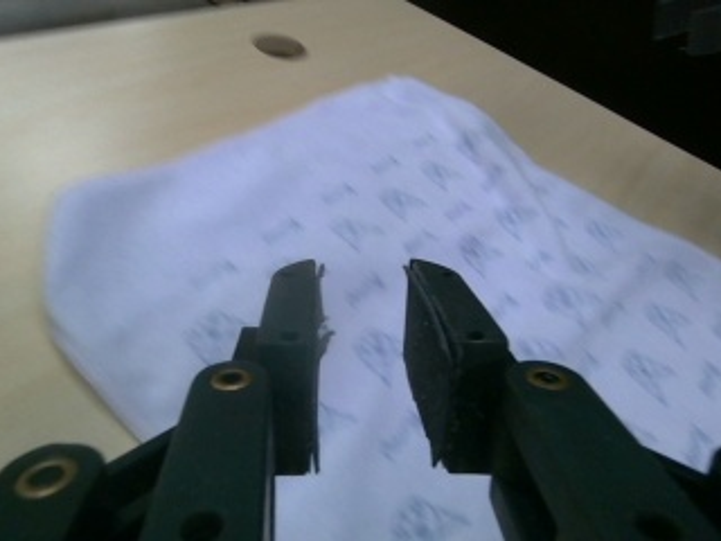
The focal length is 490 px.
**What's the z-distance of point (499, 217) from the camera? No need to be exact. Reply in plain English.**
Seen from the camera, point (499, 217) lies at a depth of 0.35 metres.

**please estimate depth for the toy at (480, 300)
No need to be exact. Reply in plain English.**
I'd need a view that shows the toy, and this one doesn't.

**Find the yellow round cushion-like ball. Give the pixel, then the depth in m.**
This photo doesn't show any yellow round cushion-like ball.

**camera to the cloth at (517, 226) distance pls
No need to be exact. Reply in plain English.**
The estimated depth of the cloth at (517, 226) from the camera is 0.35 metres.

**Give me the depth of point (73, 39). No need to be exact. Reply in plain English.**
Point (73, 39) has a depth from the camera of 0.36 metres.

